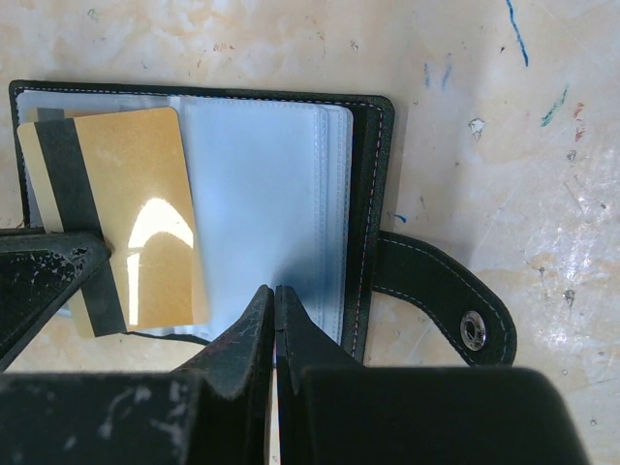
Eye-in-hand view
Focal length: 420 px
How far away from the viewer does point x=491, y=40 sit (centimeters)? Around 11.7 cm
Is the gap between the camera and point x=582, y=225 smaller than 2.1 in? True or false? False
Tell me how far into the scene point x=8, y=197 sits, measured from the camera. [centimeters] Around 20.2 cm
